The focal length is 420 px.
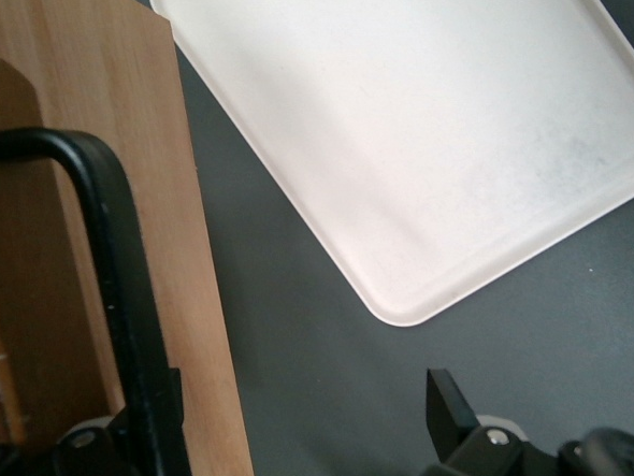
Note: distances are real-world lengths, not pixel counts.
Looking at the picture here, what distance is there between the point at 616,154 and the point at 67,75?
35.4 cm

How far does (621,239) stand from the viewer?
12.54 inches

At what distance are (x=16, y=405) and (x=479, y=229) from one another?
31.9cm

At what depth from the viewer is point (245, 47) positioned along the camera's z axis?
0.353 m

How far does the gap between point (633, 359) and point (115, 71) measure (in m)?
0.417

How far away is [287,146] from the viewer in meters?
0.362

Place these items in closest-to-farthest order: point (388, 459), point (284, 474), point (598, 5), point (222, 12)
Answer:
point (598, 5) < point (222, 12) < point (388, 459) < point (284, 474)

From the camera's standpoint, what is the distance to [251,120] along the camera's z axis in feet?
1.196

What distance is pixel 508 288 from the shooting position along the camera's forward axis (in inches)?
13.62

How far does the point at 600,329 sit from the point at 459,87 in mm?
230

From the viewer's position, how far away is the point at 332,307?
0.385 metres

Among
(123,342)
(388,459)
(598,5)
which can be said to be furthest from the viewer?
(388,459)

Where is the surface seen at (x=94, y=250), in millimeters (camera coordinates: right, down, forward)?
(-53, 3, 98)

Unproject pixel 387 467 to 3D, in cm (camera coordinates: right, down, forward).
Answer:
(7.0, 22.7, 40.6)

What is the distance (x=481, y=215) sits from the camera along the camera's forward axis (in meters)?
0.337

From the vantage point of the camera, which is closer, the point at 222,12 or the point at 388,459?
the point at 222,12

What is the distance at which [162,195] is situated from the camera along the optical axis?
7.21 inches

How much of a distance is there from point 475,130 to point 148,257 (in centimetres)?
26.7

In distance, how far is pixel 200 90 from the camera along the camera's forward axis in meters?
0.371

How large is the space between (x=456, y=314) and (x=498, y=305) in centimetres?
3.6

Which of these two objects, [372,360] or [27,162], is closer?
[27,162]

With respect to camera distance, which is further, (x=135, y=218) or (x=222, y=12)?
(x=222, y=12)

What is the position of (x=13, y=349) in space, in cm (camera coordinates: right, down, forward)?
(-8.0, 2.9, 11.0)
